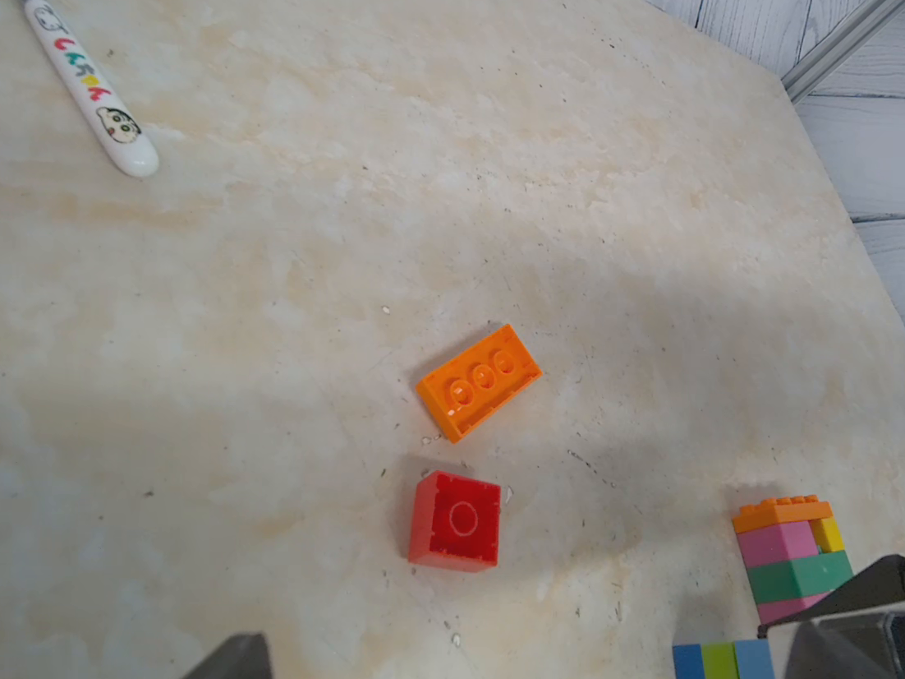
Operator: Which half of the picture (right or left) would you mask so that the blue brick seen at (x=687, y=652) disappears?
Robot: right
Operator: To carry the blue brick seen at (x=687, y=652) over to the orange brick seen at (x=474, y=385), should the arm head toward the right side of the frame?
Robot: no
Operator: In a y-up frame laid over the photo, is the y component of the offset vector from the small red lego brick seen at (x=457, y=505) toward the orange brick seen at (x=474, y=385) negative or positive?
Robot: positive
